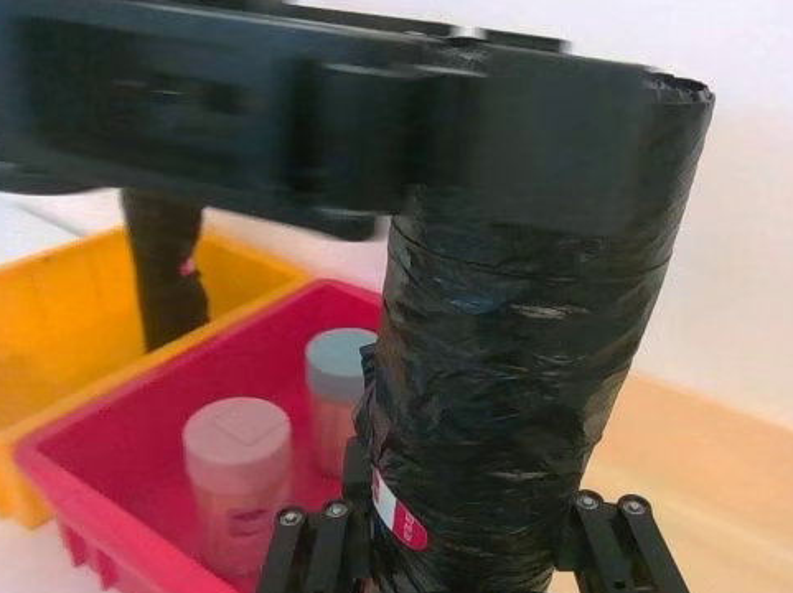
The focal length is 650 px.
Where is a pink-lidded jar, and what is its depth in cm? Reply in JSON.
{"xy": [238, 437], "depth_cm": 30.9}
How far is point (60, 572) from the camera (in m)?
0.331
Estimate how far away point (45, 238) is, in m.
0.642
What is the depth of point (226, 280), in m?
0.520
